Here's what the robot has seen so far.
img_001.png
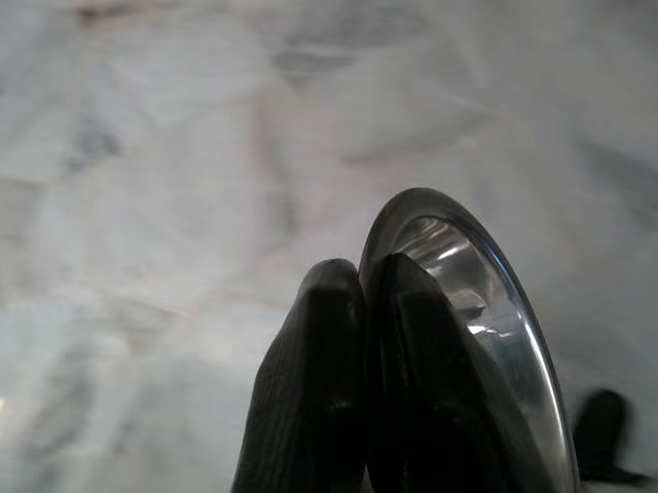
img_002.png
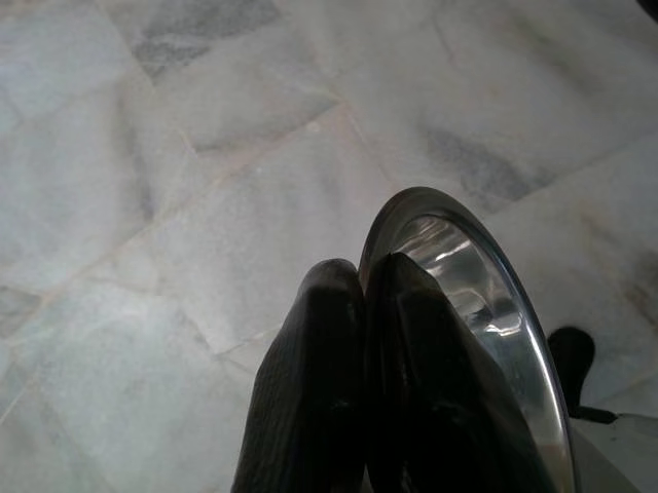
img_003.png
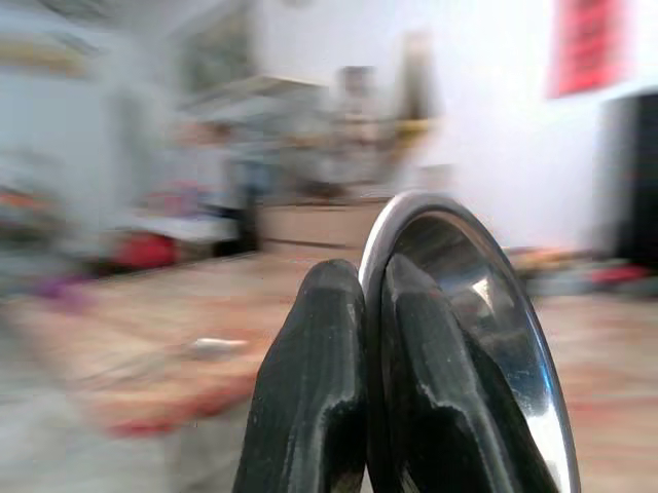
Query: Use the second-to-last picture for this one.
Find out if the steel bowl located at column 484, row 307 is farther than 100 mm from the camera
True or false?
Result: true
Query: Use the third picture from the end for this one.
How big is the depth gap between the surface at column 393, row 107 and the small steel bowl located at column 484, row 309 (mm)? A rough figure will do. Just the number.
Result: 655
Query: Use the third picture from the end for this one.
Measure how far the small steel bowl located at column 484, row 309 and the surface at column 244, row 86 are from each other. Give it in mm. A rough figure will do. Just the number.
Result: 781
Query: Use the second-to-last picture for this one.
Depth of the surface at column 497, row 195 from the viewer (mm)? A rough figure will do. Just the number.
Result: 649
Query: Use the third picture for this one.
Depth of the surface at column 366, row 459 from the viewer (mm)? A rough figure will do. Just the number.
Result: 66
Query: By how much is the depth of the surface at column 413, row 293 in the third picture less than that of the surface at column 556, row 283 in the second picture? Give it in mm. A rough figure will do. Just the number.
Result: 562
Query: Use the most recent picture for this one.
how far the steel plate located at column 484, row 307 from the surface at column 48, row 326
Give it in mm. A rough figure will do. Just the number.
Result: 947
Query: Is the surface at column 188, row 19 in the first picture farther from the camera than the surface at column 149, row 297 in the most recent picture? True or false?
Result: false
